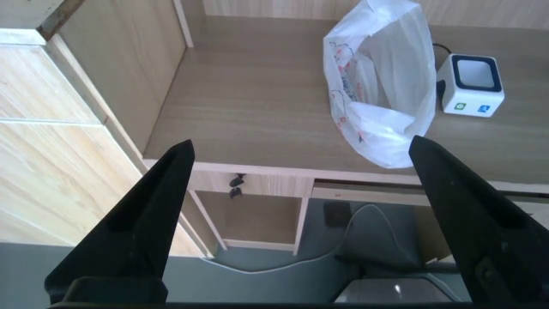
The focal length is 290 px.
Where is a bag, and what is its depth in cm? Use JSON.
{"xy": [380, 72], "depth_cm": 61.3}
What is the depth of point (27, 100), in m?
0.394
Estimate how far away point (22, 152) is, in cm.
50.8
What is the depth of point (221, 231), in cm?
102.0
